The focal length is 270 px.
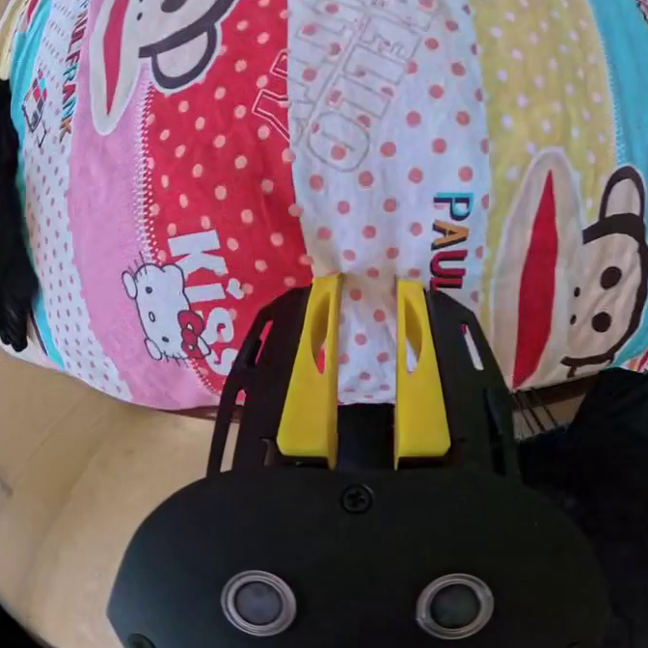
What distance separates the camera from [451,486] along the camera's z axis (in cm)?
5.0

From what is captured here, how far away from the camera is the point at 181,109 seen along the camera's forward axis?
125 mm

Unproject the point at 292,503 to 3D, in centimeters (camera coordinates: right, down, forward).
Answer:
(-0.8, 3.8, 5.2)

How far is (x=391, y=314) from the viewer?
0.541ft

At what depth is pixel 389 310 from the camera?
164mm

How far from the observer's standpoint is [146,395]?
0.240m

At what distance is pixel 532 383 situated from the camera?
17.6 cm

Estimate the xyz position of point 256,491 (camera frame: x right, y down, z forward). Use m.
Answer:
(-0.016, 0.037, 0.055)

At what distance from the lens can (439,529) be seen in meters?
0.043

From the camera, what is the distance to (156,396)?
0.774ft

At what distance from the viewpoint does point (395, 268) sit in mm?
151

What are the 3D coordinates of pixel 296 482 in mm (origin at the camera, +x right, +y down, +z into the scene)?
(-7, 35, 56)
